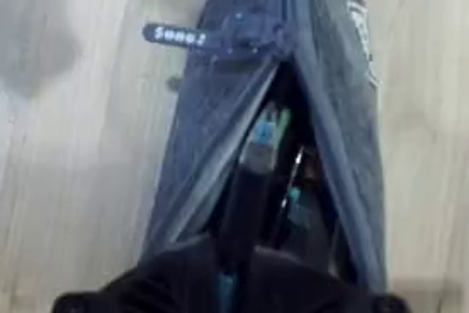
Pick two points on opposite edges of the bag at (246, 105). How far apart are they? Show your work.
Actual size ≈ 8.0 cm
Edges: (177, 105), (374, 105)
Size in the image = 374 - 177 = 197 px
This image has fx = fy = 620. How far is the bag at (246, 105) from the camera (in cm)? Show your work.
Distance = focal length * actual size / size in the image = 620 * 8.0 / 197 = 25.2 cm
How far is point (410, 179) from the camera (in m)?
0.311
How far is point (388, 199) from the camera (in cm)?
31.0
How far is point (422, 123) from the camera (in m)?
0.312
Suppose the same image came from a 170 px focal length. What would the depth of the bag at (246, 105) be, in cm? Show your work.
Distance = focal length * actual size / size in the image = 170 * 8.0 / 197 = 6.9 cm
